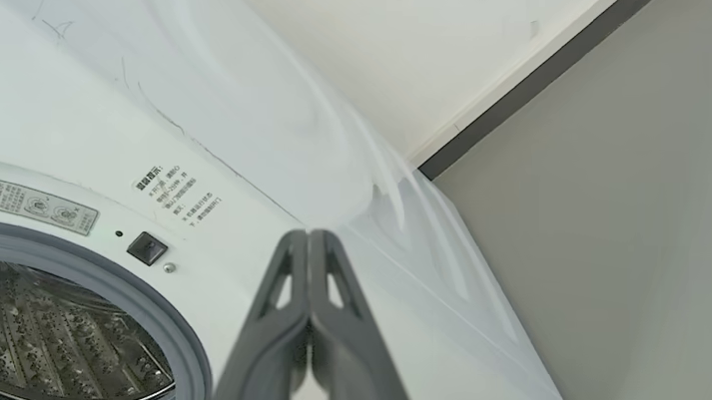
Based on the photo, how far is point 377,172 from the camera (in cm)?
64.8

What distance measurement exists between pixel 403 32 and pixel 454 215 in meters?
0.34

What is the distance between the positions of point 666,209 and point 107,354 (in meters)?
0.83

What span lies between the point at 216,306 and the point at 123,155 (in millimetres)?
153

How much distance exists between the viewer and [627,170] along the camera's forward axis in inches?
28.80

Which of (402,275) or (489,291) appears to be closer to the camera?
(402,275)

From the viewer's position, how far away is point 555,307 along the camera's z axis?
67.4 cm

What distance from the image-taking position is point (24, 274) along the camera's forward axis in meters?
0.77

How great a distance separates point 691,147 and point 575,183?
0.15 meters

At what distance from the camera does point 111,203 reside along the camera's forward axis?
0.33 metres

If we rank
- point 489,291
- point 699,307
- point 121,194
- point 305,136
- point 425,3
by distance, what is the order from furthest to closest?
point 425,3 > point 489,291 > point 699,307 > point 305,136 > point 121,194

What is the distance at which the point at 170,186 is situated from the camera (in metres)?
0.30

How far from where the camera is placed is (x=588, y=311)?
63.7 centimetres

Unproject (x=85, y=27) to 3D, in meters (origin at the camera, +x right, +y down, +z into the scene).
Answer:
(-0.160, -0.103, 0.281)

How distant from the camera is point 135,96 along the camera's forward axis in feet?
0.91

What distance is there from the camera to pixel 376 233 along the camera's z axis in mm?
454

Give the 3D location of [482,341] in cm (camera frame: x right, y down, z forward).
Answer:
(12.2, 13.7, 48.9)

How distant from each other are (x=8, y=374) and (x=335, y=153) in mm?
546

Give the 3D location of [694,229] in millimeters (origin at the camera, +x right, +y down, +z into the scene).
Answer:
(391, 35, 608)

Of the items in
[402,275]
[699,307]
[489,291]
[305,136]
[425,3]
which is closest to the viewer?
[402,275]

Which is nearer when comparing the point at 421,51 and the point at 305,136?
the point at 305,136

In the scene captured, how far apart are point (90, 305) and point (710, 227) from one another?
912mm
